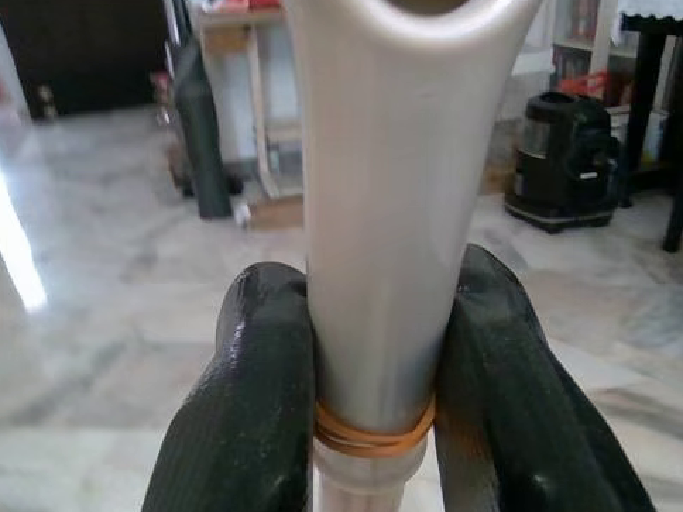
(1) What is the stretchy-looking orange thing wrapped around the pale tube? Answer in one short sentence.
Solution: It looks like a rubber band.
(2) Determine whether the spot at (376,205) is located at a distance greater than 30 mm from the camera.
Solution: yes
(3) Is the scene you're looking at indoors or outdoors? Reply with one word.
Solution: Indoors
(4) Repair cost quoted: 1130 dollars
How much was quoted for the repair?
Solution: 1130 dollars
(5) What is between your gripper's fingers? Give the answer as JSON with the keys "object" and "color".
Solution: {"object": "tube", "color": "off-white"}
